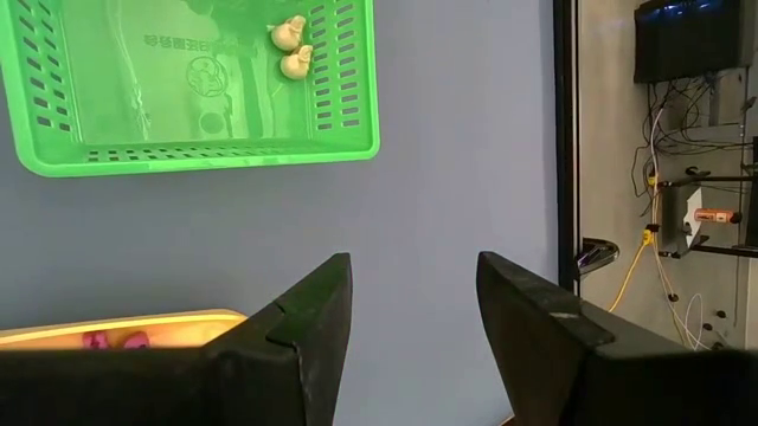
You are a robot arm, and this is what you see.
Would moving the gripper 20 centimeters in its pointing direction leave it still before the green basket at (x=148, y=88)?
no

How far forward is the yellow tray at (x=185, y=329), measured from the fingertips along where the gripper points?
7.4 centimeters

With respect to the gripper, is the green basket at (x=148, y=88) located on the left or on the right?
left

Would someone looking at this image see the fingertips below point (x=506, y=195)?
yes

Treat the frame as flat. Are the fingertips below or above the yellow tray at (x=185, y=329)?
above

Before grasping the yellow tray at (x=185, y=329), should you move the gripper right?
no

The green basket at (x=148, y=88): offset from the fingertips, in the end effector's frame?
12.8 centimeters to the left; 4.6 centimeters up; 11.0 centimeters forward

